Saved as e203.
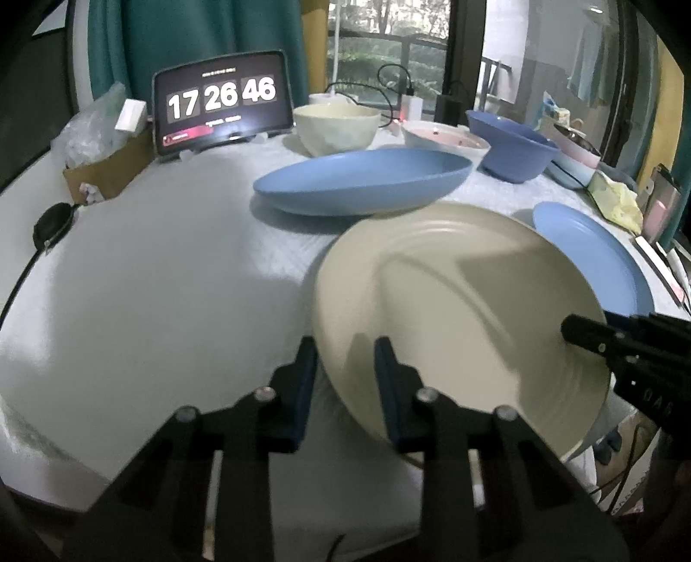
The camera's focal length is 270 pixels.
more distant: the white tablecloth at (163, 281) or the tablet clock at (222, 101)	tablet clock
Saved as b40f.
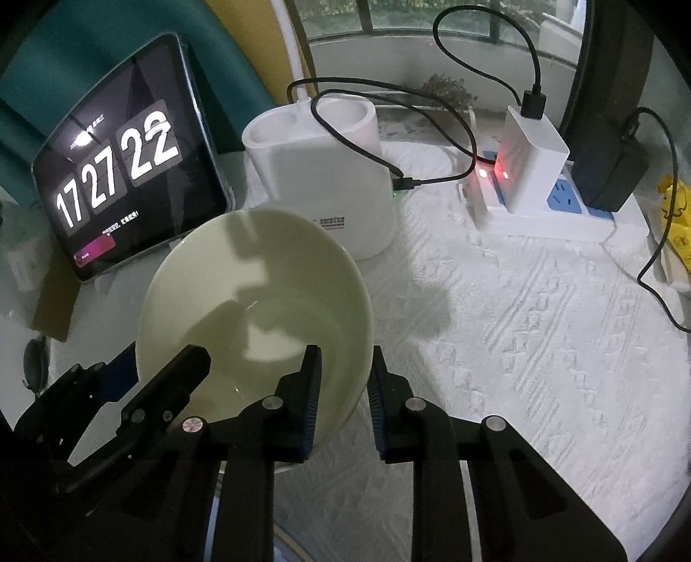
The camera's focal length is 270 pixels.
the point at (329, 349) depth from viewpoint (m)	0.144
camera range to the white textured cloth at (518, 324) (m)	0.137
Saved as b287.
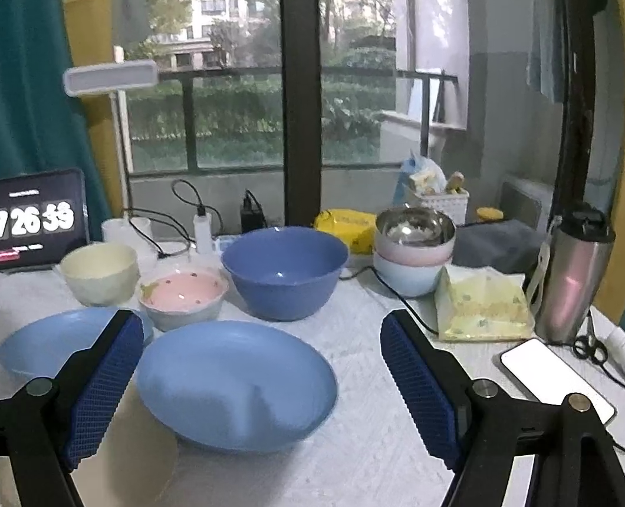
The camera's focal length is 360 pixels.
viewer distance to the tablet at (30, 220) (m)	0.507
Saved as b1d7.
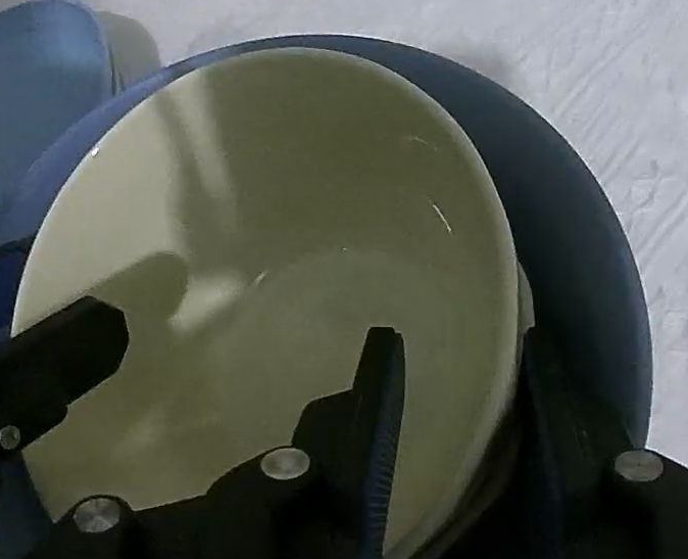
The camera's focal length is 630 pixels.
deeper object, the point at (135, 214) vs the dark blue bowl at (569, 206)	point at (135, 214)
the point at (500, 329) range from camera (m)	0.096
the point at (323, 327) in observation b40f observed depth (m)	0.149
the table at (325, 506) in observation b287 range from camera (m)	0.240
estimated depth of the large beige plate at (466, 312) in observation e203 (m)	0.156
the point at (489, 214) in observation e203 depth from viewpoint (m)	0.190
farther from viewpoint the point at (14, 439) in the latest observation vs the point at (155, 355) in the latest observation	point at (155, 355) in the latest observation
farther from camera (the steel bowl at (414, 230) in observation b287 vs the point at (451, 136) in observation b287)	point at (451, 136) in observation b287
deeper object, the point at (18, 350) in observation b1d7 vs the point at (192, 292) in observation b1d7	point at (192, 292) in observation b1d7
